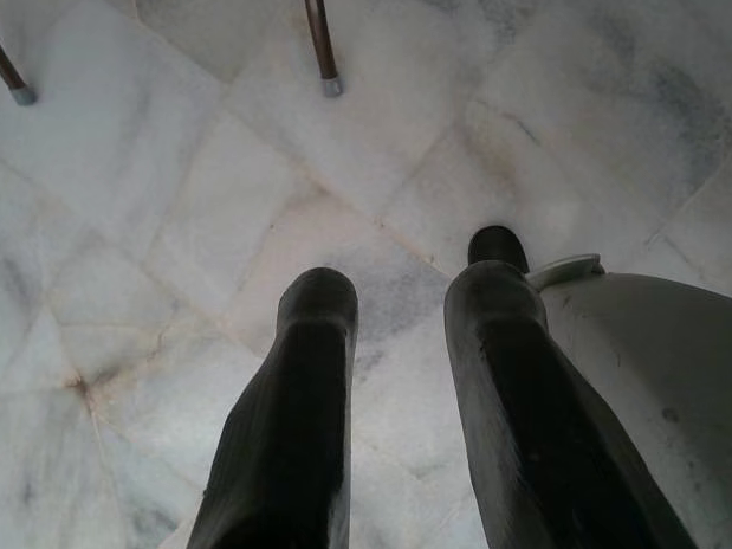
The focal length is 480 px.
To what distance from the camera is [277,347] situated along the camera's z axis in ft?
0.256

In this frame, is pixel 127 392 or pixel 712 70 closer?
pixel 712 70

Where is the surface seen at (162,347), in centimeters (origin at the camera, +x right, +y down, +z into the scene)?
(-27.5, 9.8, 65.8)

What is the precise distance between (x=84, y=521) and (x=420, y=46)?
80.0 cm

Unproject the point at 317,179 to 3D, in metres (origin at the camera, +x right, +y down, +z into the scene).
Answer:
(-0.060, -0.117, 0.599)

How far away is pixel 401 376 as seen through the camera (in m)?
0.613

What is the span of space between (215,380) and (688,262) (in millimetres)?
598

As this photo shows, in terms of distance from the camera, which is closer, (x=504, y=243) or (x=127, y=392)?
(x=504, y=243)

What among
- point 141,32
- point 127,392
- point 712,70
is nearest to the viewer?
point 712,70

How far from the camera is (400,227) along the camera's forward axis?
0.591 m

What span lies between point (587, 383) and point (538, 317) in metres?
0.014

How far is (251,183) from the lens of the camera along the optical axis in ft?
2.007

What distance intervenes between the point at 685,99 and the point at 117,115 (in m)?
0.685

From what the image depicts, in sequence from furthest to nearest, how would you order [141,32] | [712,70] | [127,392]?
[127,392], [141,32], [712,70]

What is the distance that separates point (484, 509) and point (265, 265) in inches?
22.24

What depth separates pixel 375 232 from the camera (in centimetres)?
59.6

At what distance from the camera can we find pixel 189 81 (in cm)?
61.0

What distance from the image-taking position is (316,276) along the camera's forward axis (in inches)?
3.91

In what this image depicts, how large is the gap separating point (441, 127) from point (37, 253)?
1.886ft

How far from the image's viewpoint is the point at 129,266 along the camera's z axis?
0.653 meters

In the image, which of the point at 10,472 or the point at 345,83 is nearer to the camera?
the point at 345,83

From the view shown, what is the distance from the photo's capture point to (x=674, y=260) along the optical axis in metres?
0.553

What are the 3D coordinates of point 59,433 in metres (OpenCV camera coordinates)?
(-0.443, 0.230, 0.704)
